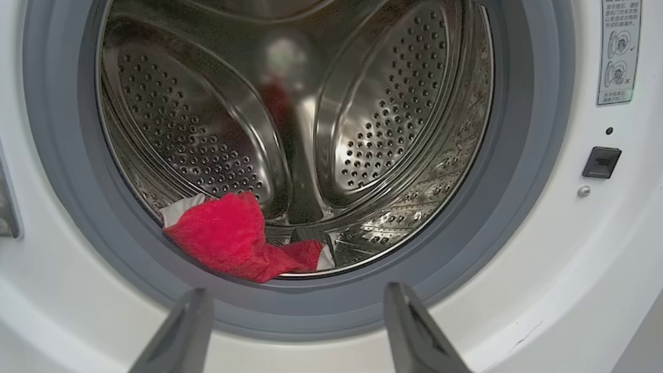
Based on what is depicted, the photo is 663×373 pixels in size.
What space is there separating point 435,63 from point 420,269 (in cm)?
32.9

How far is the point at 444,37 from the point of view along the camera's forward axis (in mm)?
554

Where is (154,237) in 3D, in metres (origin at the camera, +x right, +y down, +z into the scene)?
(-0.130, 0.038, 0.305)

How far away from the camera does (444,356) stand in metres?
0.075

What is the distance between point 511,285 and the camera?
1.092 ft

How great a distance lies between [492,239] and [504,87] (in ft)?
0.345

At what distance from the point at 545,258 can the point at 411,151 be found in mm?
318

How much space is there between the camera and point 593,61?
0.265 m

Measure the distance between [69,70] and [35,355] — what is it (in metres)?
0.196

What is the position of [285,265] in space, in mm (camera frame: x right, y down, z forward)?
(-40, 70, 366)

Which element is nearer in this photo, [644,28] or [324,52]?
[644,28]

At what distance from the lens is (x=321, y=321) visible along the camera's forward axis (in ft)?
1.062

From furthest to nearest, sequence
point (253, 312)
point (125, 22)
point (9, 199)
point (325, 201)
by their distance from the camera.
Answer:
point (325, 201), point (125, 22), point (253, 312), point (9, 199)

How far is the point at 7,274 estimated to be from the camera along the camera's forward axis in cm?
26.2

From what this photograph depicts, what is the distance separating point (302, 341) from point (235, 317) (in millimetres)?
59

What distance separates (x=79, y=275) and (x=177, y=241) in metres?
0.075

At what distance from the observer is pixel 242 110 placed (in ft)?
1.810

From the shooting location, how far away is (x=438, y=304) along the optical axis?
33.5 centimetres

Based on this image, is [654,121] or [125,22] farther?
[125,22]

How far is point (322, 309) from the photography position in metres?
0.329

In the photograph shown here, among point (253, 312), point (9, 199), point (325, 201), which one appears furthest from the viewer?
point (325, 201)

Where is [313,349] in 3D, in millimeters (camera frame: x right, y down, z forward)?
(-14, 133, 334)

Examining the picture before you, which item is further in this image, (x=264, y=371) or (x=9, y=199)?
(x=264, y=371)
